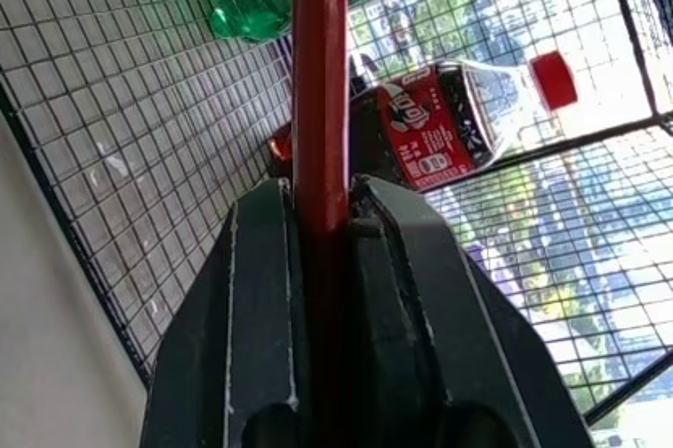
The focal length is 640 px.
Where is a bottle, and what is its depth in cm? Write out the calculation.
Position in the image: (431, 125)
Endpoints: (438, 63), (478, 168)
Apparent size = √((478 − 438)² + (168 − 63)²) = 112 px
Real size ≈ 5.6 cm
Depth = focal length × real size / apparent size = 640 × 5.6 / 112 = 32.0 cm
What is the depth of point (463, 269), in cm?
7.0
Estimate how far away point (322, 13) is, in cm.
8.3
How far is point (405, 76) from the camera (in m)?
0.332
